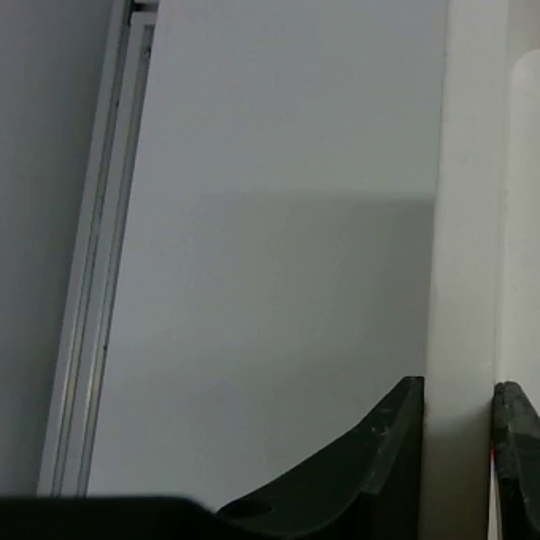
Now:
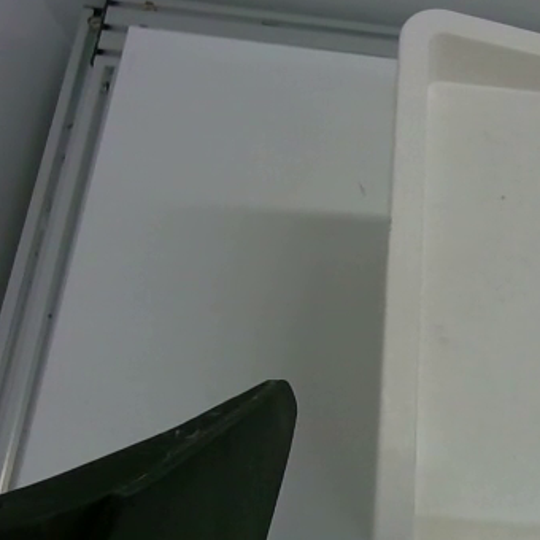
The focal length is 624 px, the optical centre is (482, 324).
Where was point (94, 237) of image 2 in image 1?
[142, 250]
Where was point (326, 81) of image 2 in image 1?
[406, 14]
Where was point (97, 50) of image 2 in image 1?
[134, 4]
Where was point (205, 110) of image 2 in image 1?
[259, 71]
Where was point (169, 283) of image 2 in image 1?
[227, 305]
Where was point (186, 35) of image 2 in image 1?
out of view
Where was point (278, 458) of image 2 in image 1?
on the gripper
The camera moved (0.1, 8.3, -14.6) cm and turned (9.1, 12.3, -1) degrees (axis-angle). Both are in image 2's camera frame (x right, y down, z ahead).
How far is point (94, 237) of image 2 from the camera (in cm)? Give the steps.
Same point in image 1: (142, 250)
Lens distortion: too large to triangulate
Depth ≈ 53.1 cm
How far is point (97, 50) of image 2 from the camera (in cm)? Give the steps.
Same point in image 1: (134, 4)
Lens distortion: too large to triangulate
Depth ≈ 61.3 cm
